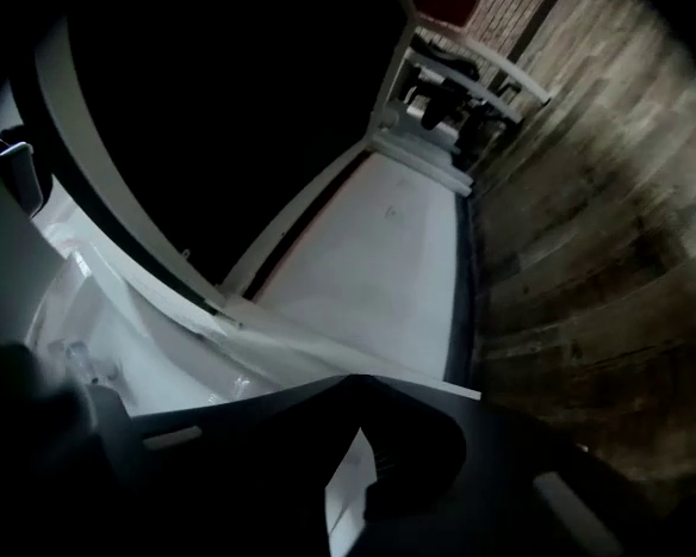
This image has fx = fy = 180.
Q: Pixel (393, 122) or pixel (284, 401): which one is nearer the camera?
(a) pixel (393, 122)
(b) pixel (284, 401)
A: b
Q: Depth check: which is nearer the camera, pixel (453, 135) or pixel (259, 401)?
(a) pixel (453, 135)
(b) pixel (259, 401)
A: b
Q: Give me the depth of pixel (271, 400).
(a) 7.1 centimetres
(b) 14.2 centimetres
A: a
